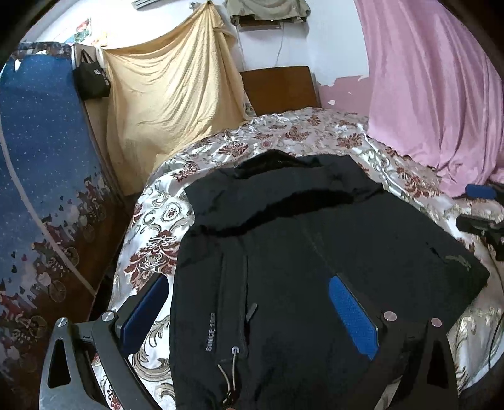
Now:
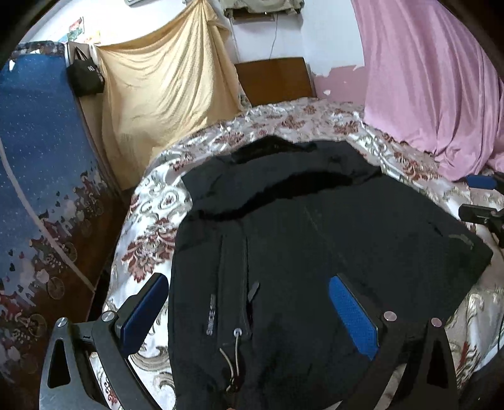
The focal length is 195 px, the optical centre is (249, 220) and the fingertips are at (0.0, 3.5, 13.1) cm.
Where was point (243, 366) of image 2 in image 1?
[239, 382]
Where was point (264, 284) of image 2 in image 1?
[262, 304]
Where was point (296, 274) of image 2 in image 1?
[293, 295]
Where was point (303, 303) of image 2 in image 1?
[298, 324]
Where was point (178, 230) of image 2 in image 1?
[180, 245]
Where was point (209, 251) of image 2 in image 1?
[210, 268]
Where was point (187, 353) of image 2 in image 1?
[187, 367]
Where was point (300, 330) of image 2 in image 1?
[293, 350]
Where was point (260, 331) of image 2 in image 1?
[256, 349]
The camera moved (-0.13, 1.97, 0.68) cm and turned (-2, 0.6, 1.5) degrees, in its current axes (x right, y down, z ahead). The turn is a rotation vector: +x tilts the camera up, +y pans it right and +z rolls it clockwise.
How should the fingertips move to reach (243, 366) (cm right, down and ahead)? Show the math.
Same point in image 1: (239, 382)
Lens distortion: too large to triangulate
Depth ≈ 13.6 cm
Right of the camera ≈ -0.5 cm
Down from the camera ≈ 12.9 cm
Offset = (right, down, depth) - fingertips = (-0.5, 12.9, 13.6) - (0.0, 3.5, 13.1) = (-0.5, 9.4, 0.5) cm
Between the fingers? no
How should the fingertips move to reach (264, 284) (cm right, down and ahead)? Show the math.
Same point in image 1: (262, 304)
Lens distortion: too large to triangulate
Depth ≈ 21.3 cm
Right of the camera ≈ 1.8 cm
Down from the camera ≈ 7.4 cm
Offset = (right, down, depth) - fingertips = (1.8, 7.4, 21.3) - (0.0, 3.5, 13.1) = (1.8, 3.9, 8.2) cm
Between the fingers? no
